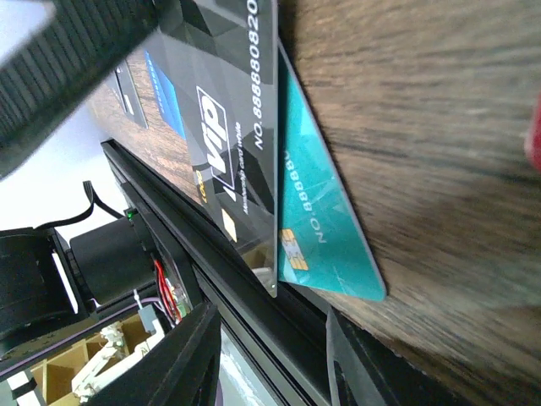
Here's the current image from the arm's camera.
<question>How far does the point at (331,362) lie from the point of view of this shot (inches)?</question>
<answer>3.4 inches or so.</answer>
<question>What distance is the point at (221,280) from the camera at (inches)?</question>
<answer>The point at (221,280) sits about 6.5 inches away.</answer>
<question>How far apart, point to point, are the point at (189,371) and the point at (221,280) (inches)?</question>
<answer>roughly 3.9 inches</answer>
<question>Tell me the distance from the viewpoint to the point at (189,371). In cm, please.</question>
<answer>Estimated at 6.6 centimetres.</answer>
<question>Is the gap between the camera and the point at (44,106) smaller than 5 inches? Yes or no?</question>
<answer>Yes</answer>
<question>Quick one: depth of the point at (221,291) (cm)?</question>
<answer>Around 17.0 centimetres.</answer>
